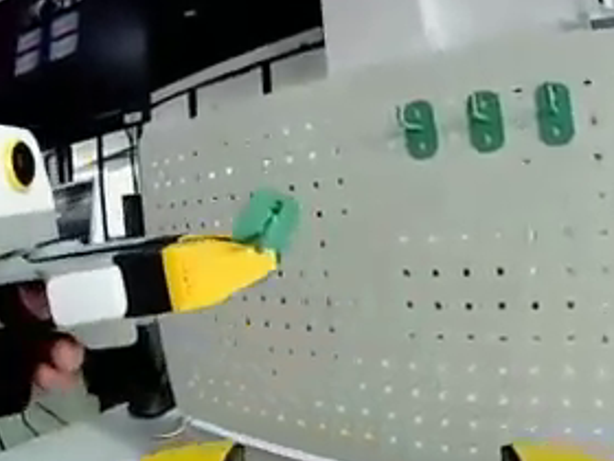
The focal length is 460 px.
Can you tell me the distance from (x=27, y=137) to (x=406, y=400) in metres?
0.34

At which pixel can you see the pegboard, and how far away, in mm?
(604, 262), 271 mm

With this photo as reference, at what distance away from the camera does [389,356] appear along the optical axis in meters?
0.38

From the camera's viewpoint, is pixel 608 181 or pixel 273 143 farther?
pixel 273 143

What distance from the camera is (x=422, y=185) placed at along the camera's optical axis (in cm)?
34.4

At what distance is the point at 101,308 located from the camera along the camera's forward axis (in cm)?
16.9

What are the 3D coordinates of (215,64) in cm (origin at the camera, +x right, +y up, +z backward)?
(-92.8, 163.0, -435.5)

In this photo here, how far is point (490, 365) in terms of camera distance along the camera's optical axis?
1.073 feet

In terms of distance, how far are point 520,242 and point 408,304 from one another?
104 mm

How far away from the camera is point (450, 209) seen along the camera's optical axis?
0.33m

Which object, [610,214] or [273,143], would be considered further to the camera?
[273,143]

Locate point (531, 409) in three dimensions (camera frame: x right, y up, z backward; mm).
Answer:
(170, -140, -310)

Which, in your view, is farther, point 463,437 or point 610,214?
point 463,437

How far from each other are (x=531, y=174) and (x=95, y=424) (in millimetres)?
609

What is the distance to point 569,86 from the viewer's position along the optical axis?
27.1 centimetres

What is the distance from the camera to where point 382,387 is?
386mm

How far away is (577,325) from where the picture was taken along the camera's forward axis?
285mm

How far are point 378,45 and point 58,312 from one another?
2.91 m
